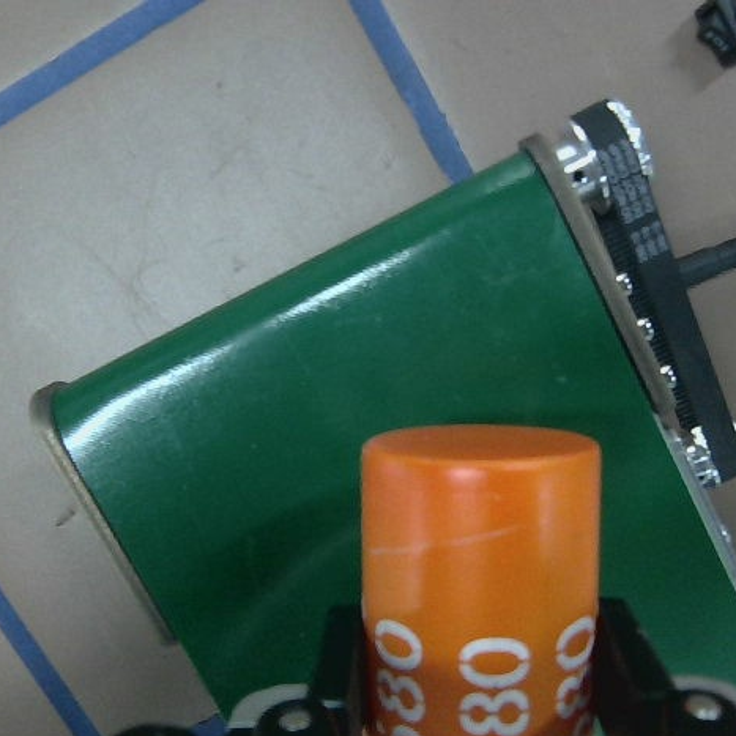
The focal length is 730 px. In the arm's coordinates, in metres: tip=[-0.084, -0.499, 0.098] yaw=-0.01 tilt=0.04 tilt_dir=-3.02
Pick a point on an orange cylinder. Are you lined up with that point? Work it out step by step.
Orange cylinder: pixel (481, 512)
Going straight down, the gripper lands at: (473, 643)
Offset right in the picture ~ 0.002 m
Offset up in the picture ~ 0.038 m
Picture right, in the arm's axes = (cos(yaw), sin(yaw)) = (cos(-0.01), sin(-0.01)) = (1.000, -0.010)
Picture up, in the arm's axes = (-sin(yaw), cos(yaw)) = (0.010, 1.000)
Move = offset right * picture right + offset up * picture up = 0.002 * (1.000, -0.010) + 0.038 * (0.010, 1.000) = (0.002, 0.038) m
Goal = tip + move = (-0.084, -0.499) + (0.002, 0.038) = (-0.082, -0.461) m
Length of the move = sqrt(0.002**2 + 0.038**2) = 0.038 m
Lined up (within 0.02 m)? 0.038 >= 0.02, so no
